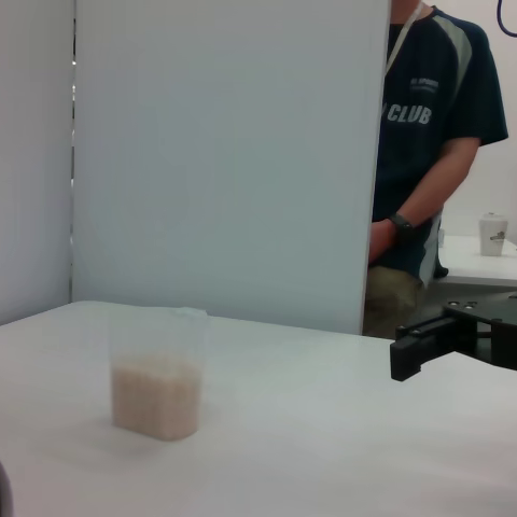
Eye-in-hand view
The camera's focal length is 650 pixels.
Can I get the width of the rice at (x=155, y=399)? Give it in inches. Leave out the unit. 2.4
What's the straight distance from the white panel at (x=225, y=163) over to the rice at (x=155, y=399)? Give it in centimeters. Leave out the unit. 42.2
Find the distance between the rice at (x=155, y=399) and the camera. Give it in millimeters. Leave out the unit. 434
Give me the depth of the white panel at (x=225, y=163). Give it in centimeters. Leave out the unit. 79.6
